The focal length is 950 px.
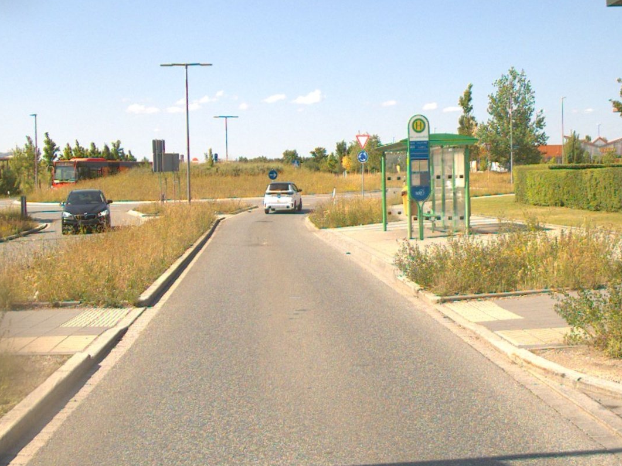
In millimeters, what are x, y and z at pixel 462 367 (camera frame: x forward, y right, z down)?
(8209, 1306, 1113)

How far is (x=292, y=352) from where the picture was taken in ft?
29.5

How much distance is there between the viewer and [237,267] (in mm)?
19155

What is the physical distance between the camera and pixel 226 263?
1992 cm

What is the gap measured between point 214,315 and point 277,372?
12.3ft

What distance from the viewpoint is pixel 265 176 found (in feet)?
214

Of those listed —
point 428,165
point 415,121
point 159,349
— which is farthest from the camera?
point 428,165

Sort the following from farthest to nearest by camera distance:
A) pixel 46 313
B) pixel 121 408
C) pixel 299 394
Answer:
pixel 46 313 > pixel 299 394 > pixel 121 408

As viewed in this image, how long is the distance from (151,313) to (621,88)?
17.9 m

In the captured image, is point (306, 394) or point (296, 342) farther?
point (296, 342)

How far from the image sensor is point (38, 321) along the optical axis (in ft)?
36.9

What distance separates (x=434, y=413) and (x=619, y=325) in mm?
2479

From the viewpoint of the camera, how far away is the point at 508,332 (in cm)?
953

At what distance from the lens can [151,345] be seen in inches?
368

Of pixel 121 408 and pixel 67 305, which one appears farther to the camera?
pixel 67 305

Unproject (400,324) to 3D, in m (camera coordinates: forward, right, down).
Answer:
(10.84, 1.02, 0.99)

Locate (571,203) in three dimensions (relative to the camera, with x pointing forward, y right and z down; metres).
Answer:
(35.37, 9.81, -1.05)

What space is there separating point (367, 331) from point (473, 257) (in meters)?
3.38

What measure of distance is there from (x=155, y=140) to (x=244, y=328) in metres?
38.0

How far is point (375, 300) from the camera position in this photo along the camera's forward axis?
13291 millimetres

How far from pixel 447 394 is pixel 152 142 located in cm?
4152

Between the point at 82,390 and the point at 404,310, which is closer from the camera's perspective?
the point at 82,390

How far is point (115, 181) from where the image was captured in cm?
6528
